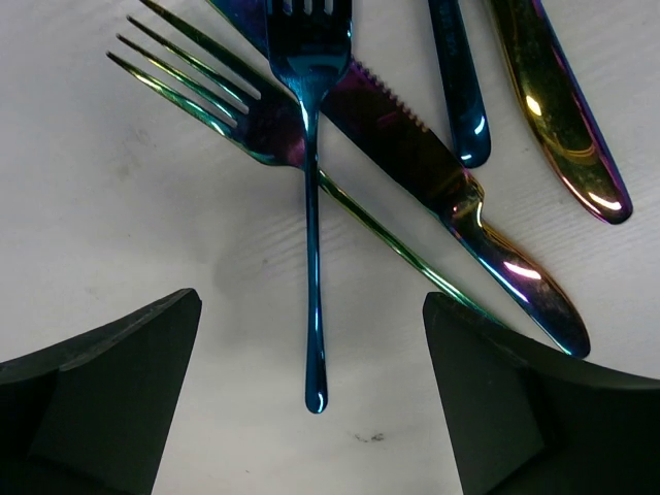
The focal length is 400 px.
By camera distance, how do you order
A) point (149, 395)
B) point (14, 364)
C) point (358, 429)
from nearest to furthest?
1. point (14, 364)
2. point (149, 395)
3. point (358, 429)

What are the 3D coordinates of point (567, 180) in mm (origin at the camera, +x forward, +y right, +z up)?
(136, 83, 25)

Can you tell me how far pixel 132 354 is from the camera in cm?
9.9

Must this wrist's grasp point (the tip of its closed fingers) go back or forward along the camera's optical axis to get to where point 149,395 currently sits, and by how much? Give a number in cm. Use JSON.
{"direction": "back", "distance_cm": 4.1}

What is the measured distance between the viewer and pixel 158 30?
0.379 ft

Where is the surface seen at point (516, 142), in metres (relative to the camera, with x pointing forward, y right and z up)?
(0.133, 0.063, 0.037)

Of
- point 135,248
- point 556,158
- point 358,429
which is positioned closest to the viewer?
point 556,158

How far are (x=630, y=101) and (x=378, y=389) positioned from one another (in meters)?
0.155

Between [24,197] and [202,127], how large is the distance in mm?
74

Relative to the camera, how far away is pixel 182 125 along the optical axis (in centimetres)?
13.0

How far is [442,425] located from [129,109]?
20.9cm

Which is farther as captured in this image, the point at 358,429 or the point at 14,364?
the point at 358,429

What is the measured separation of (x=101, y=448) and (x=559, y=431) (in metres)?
0.090

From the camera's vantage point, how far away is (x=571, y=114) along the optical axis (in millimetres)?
125

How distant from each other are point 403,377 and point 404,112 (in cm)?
12.7

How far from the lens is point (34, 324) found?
179 millimetres

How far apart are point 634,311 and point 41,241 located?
0.247 metres

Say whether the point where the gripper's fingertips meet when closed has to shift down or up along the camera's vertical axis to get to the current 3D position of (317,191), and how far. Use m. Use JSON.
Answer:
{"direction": "up", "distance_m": 0.039}

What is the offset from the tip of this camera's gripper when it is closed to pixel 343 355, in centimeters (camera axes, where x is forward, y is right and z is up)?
(3.9, 1.4, -3.0)

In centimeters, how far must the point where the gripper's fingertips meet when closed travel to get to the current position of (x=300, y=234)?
2.5

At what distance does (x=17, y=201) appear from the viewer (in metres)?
0.146

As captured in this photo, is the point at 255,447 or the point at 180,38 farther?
the point at 255,447

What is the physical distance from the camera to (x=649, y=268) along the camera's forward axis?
0.160m

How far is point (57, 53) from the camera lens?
119 mm

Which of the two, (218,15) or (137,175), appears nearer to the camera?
(218,15)

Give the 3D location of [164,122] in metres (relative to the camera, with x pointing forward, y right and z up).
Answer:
(0.130, -0.052, 0.043)

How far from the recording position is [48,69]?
0.121 m
